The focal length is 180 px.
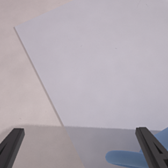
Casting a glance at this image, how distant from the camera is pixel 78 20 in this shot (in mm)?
299

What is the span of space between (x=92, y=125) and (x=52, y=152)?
2.24 inches

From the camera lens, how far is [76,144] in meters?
0.218

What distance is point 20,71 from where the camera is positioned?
26.8 cm

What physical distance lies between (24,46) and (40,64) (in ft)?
0.137

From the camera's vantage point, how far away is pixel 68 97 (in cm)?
24.4

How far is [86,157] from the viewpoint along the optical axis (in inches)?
8.34

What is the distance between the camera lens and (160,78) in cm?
24.7

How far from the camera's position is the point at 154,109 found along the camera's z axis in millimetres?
230

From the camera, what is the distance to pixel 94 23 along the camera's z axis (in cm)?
29.3

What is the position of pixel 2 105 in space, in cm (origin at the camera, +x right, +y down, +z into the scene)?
(-11.0, 3.0, 24.7)

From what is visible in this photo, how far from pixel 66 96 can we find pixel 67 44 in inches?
3.34

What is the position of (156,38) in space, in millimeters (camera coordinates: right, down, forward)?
(106, -68, 274)

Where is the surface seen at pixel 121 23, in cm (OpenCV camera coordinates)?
(5.9, -9.5, 29.0)

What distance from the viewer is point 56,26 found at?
0.297 metres
